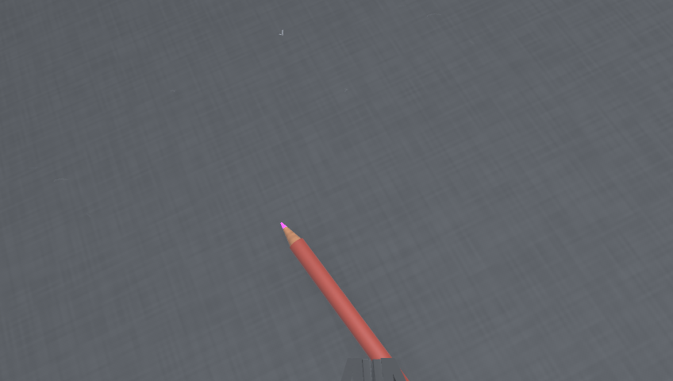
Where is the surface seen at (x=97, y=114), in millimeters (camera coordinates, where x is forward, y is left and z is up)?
(279, 138, 44)

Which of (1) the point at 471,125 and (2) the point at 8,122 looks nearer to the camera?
(1) the point at 471,125

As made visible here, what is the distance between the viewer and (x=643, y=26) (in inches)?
10.62

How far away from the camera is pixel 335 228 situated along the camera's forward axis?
0.243 meters

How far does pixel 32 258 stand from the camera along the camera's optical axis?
0.250 metres

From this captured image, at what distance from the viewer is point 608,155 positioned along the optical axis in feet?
0.802

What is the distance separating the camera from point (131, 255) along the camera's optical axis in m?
0.246

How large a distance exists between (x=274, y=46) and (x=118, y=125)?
10.1cm

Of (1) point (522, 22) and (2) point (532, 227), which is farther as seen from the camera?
(1) point (522, 22)

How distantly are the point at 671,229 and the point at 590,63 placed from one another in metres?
0.097

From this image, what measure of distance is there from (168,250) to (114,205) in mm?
41

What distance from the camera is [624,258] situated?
226 millimetres

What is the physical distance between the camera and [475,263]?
231 millimetres

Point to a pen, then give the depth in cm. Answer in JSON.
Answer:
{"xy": [336, 297], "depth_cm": 22.2}

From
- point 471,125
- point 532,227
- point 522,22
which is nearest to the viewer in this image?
point 532,227

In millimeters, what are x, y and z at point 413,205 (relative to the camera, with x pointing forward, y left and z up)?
(243, -39, -8)

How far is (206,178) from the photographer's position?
0.258 metres

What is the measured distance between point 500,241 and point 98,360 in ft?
0.658
